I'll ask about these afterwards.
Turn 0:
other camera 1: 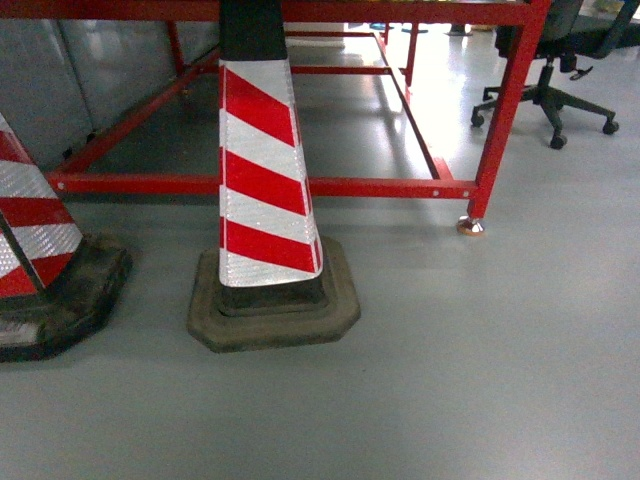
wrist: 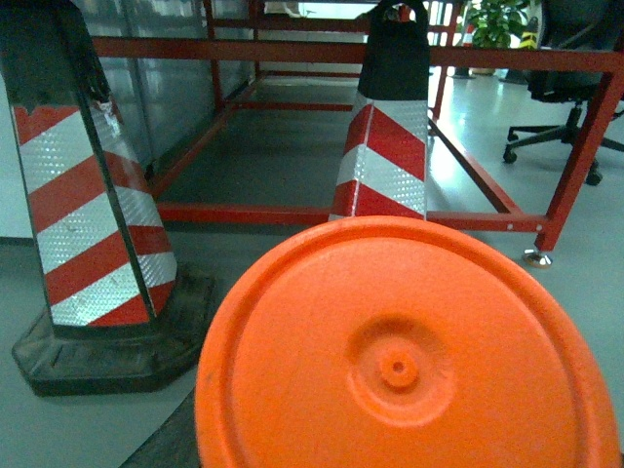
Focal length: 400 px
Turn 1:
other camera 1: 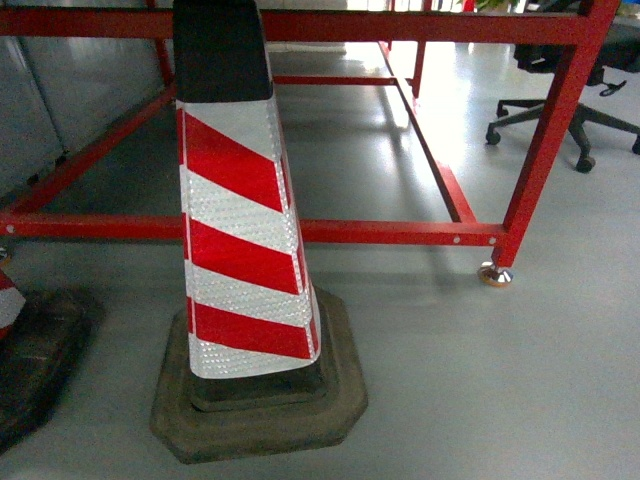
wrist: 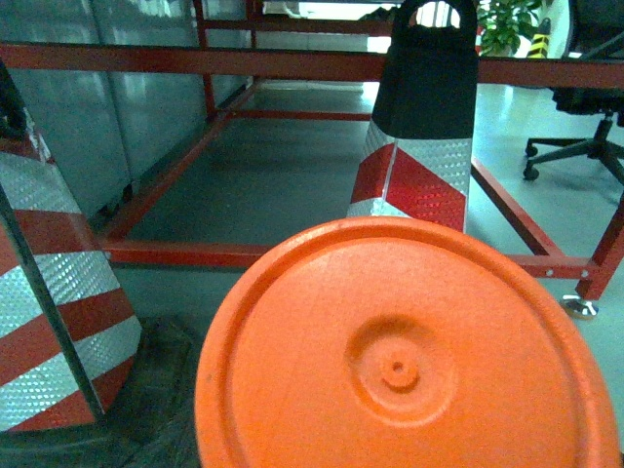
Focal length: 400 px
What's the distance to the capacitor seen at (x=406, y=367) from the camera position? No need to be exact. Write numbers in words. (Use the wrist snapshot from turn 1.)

Ten centimetres.

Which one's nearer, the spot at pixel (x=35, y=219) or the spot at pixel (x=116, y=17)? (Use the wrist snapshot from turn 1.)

The spot at pixel (x=35, y=219).

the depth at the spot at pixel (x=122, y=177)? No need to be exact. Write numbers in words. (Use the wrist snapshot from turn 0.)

Sixty-eight centimetres.

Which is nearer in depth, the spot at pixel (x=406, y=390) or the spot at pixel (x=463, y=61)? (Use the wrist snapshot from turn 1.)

The spot at pixel (x=406, y=390).

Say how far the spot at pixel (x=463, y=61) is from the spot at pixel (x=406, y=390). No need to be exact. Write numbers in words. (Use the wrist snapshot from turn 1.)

Forty-three centimetres.

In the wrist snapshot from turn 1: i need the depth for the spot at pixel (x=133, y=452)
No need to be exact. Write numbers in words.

Fifty-nine centimetres.

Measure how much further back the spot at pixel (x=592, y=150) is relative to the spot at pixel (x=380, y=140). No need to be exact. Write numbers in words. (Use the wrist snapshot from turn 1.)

One hundred twenty-one centimetres.

